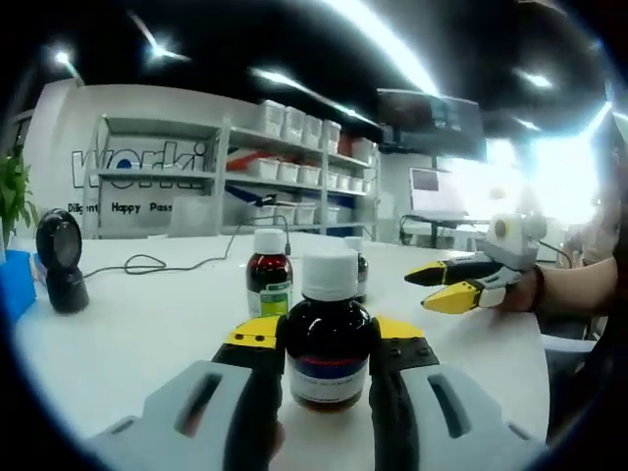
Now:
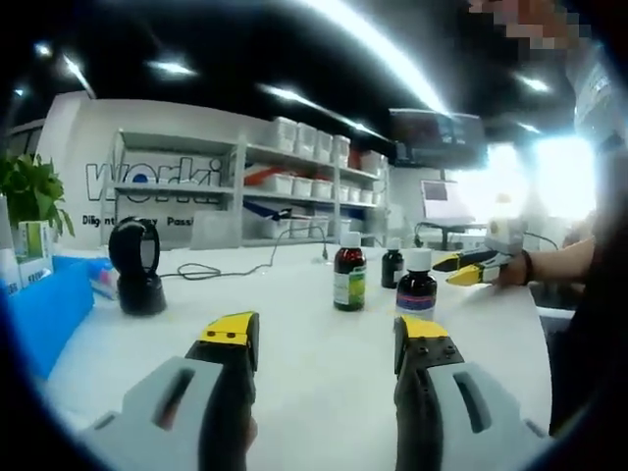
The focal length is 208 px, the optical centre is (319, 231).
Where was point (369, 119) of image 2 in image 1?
[362, 105]
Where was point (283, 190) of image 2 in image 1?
[267, 176]
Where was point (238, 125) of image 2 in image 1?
[225, 108]
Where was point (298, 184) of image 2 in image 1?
[284, 170]
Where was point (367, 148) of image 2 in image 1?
[359, 135]
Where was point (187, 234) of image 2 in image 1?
[168, 220]
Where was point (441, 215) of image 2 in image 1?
[430, 207]
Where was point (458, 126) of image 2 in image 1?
[454, 111]
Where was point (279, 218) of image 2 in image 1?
[262, 204]
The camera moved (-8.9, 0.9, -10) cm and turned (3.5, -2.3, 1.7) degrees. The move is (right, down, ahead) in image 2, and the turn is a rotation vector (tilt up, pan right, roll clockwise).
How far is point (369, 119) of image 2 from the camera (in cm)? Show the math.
In image 1: (362, 105)
Lens distortion: too large to triangulate
Estimated depth ≈ 347.5 cm
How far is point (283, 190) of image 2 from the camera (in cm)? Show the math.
In image 1: (267, 176)
Lens distortion: small
Without the rotation = (267, 176) rotated by (-3.5, 2.3, -1.7) degrees = (275, 191)
Parallax in x = 275 − 283 = -8 px, too small to triangulate
Estimated depth ≈ 242.1 cm
